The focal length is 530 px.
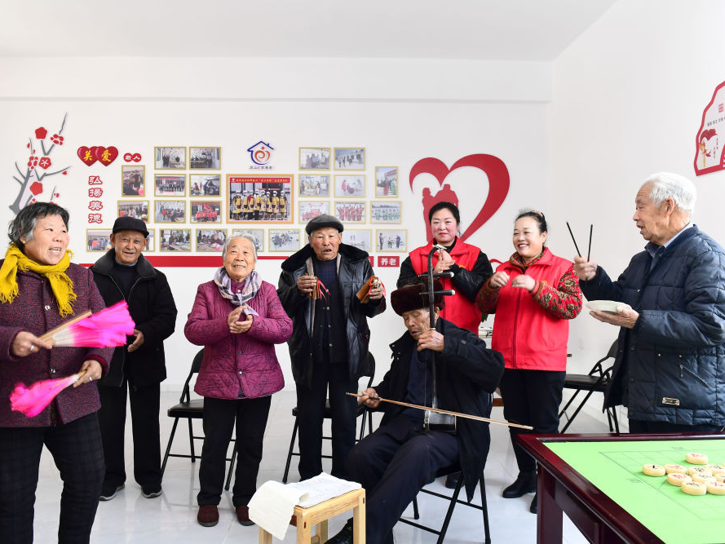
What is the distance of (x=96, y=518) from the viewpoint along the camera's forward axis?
9.21 feet

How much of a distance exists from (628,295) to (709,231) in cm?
152

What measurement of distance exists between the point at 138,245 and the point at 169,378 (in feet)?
10.2

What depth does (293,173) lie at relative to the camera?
5.85 m

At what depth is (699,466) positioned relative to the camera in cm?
157

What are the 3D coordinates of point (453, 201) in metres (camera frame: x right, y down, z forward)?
(1.00, -0.79, 5.94)

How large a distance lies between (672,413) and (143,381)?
2643 mm

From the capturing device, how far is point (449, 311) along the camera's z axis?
10.9 ft

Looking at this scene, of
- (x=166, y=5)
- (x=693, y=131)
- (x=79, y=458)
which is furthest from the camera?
(x=166, y=5)

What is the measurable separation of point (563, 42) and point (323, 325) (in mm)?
4090

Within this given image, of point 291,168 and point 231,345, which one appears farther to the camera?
point 291,168

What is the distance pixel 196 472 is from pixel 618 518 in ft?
9.68

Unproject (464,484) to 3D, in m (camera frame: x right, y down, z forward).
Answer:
(0.48, 0.99, 2.51)

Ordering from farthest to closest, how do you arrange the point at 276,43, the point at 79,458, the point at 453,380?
1. the point at 276,43
2. the point at 453,380
3. the point at 79,458

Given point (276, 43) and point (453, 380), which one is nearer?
point (453, 380)

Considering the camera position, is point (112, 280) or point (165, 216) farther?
point (165, 216)

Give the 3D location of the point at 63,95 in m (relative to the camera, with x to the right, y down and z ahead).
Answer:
(-3.22, -1.89, 5.64)

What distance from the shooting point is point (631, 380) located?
231 centimetres

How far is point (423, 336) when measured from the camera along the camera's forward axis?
2.51 m

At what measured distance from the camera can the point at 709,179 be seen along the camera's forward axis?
11.5 ft

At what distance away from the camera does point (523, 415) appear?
10.5 ft

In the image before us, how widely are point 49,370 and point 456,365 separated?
1714mm

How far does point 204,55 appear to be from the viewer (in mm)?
5641
